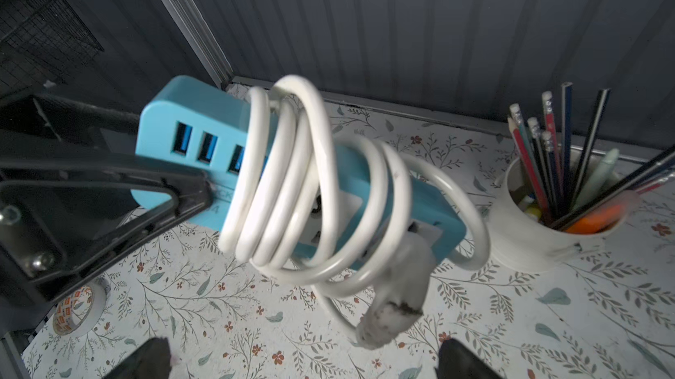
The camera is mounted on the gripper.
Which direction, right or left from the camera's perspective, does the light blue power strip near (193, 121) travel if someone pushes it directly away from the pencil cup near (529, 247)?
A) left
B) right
A)
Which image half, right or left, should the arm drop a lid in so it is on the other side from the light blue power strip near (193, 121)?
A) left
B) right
B)
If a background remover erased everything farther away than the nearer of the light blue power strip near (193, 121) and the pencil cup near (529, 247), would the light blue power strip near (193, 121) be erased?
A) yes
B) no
B)
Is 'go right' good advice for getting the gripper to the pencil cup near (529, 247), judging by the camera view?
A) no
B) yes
B)
